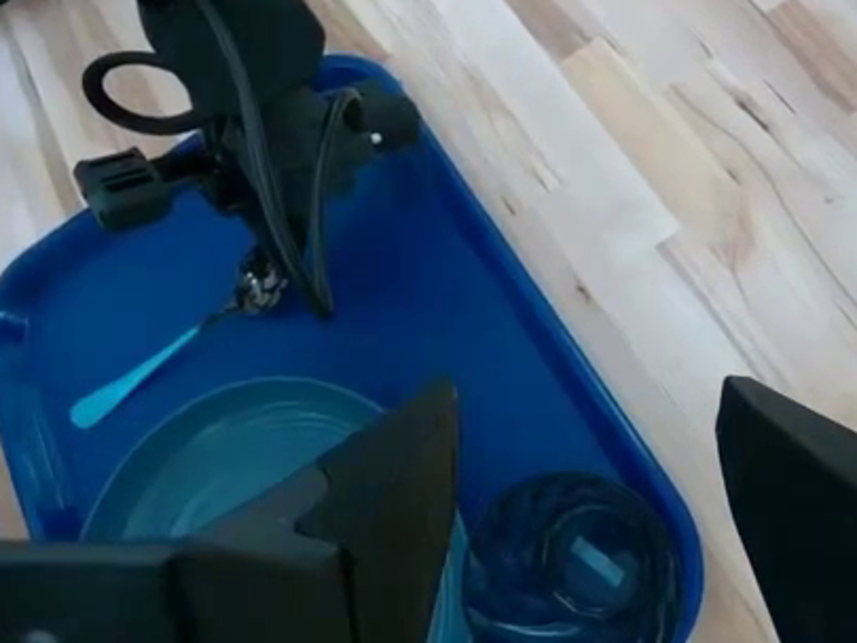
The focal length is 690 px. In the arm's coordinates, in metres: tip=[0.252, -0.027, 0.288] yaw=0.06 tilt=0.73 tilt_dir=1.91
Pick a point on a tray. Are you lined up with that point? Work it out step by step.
Tray: at (445, 316)
Spot straight below the gripper: (674, 501)
Gap right in the picture ≈ -0.137 m
Gap up in the picture ≈ 0.115 m
Picture right, in the arm's axes = (cos(yaw), sin(yaw)) = (cos(0.06), sin(0.06)) = (0.998, 0.060)
Picture up, in the arm's axes = (-sin(yaw), cos(yaw)) = (-0.060, 0.998)
Move = gap right × picture right + gap up × picture up = -0.137 × (0.998, 0.060) + 0.115 × (-0.060, 0.998) = (-0.144, 0.107) m
Goal = tip + move = (0.252, -0.027) + (-0.144, 0.107) = (0.108, 0.080) m
Distance to move = √((-0.144)² + 0.107²) = 0.179 m
Lined up (within 0.02 m)? 0.179 ≥ 0.02, so no
